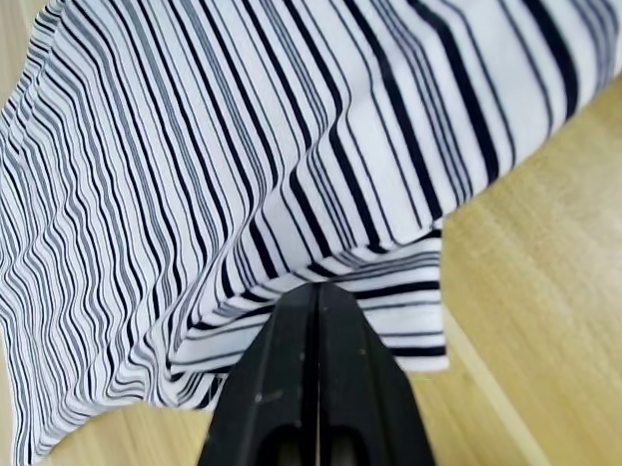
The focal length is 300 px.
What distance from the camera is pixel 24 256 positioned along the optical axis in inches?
9.90

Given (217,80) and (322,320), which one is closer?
(322,320)

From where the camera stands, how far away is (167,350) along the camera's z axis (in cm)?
14.5

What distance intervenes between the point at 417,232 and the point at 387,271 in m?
0.02

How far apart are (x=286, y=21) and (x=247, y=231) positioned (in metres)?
0.09

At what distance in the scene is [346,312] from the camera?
7.4 cm

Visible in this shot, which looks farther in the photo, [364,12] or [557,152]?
[364,12]

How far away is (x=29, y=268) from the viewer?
246 mm

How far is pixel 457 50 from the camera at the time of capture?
0.10 m

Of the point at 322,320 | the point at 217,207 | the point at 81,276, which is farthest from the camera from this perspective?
the point at 81,276

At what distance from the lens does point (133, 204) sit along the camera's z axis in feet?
0.60

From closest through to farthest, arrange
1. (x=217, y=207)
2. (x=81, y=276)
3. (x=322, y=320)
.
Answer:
(x=322, y=320) → (x=217, y=207) → (x=81, y=276)

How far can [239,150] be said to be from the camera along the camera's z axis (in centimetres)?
14.3

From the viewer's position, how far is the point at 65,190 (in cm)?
22.4

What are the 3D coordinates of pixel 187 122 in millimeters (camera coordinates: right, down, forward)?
(-64, -57, 162)

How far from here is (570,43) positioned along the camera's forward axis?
0.08 meters

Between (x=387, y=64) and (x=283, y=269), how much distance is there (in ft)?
0.26

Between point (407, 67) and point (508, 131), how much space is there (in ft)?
0.12

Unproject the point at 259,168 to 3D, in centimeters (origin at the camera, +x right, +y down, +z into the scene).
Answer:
(-2.3, -2.8, 13.5)

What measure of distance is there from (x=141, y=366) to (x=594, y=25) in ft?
0.74

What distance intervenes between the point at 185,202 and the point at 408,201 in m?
0.11

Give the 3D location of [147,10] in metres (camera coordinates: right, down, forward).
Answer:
(-0.095, -0.129, 0.185)
